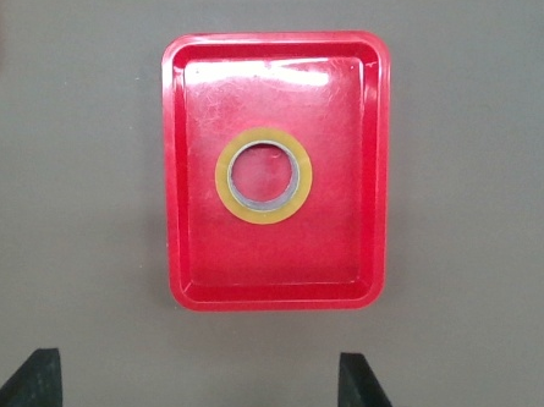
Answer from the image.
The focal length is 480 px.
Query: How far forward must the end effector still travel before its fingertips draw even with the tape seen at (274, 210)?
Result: 38.4 centimetres
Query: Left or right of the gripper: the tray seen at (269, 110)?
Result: right
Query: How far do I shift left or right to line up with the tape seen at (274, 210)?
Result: 5.9 centimetres to the right
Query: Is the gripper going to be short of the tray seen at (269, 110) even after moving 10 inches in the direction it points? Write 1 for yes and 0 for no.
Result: 1
